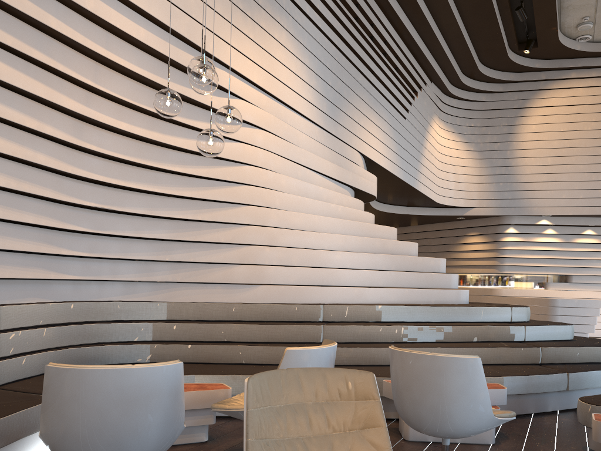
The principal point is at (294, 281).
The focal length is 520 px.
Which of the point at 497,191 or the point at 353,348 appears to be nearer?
the point at 353,348

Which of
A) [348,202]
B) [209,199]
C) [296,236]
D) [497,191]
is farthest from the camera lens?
[497,191]

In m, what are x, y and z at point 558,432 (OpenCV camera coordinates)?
(2.06, 1.18, 4.03)

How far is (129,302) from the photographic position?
4.44 meters

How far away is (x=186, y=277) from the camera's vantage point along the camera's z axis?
15.0ft

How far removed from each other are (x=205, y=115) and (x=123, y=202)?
0.99 meters

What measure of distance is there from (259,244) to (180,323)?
3.30ft

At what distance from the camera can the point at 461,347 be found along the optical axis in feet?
15.8

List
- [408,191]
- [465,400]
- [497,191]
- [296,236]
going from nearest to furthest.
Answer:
[465,400] → [296,236] → [408,191] → [497,191]

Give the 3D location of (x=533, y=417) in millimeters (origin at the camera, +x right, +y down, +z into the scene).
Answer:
(2079, 1178, 4494)

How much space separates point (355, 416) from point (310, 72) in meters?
4.52

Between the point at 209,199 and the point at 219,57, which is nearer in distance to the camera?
the point at 219,57

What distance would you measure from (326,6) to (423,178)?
4.61 m

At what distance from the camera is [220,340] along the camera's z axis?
15.1 feet

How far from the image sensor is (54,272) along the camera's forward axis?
12.5 feet

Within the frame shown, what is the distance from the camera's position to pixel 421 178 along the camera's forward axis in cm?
980

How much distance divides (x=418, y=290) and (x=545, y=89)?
8151 millimetres

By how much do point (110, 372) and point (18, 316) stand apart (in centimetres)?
189

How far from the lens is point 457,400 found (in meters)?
2.68

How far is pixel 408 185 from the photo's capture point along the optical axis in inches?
363

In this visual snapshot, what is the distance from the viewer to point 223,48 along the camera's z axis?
4213 millimetres

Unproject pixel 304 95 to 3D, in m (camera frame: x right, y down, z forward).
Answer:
(0.11, -1.97, 5.49)

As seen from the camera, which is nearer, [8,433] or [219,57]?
[8,433]
